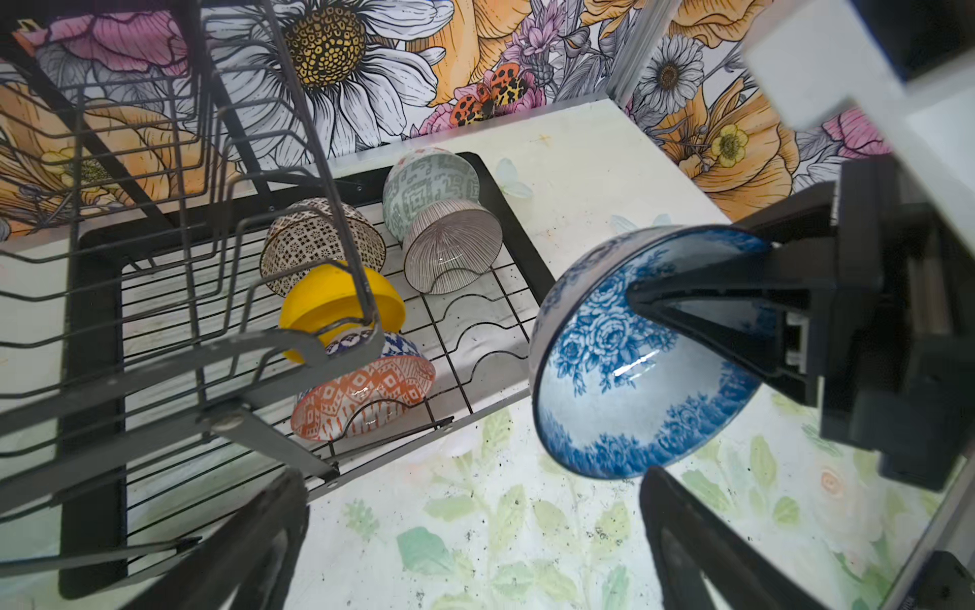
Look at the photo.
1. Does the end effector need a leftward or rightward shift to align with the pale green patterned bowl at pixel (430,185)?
left
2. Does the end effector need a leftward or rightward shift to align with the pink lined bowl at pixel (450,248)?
left
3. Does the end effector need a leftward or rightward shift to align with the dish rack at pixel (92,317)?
left
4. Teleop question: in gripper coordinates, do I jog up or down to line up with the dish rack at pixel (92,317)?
down
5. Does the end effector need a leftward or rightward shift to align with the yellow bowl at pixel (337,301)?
left
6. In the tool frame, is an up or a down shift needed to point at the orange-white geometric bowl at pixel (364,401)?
down
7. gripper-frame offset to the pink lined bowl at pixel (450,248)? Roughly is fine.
3 centimetres to the left, 5 centimetres down and 33 centimetres forward
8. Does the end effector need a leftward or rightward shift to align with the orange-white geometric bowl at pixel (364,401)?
left
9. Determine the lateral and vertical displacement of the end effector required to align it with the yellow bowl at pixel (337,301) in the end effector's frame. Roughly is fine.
11 centimetres to the left and 4 centimetres down
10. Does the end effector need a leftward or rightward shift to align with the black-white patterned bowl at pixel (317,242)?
left
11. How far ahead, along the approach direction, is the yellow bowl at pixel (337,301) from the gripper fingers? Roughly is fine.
19 centimetres
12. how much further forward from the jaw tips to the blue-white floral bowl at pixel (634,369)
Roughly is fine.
9 centimetres
